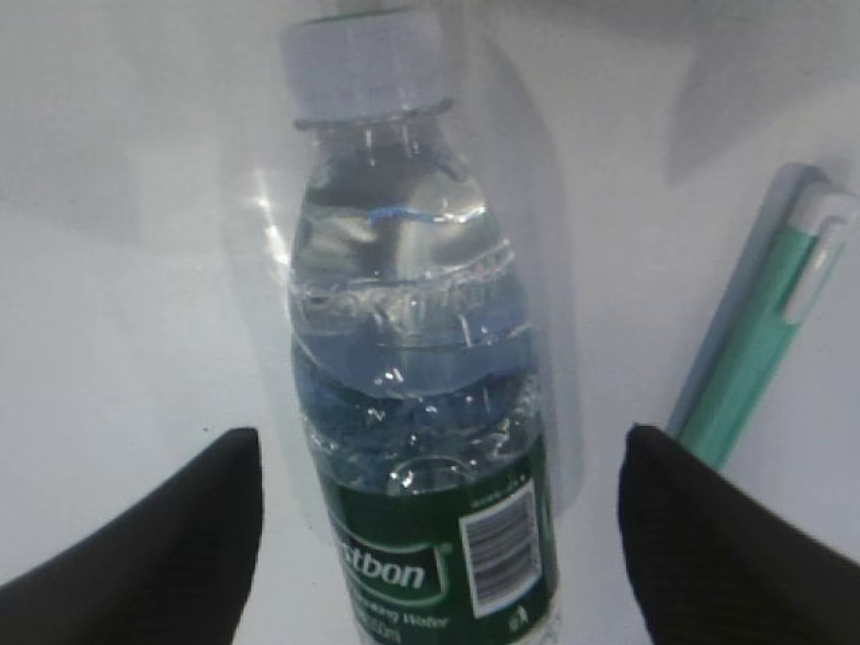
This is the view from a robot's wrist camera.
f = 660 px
the bottle distance along gripper axis (cm) ... 3.2
fingertips to the green pen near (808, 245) (cm) ... 12.3
fingertip-to-bottle lateral offset (cm; use signs: + is right) ... -0.5
the bottle up/down from approach axis (gripper frame) (cm; count up as positive) ... 0.5
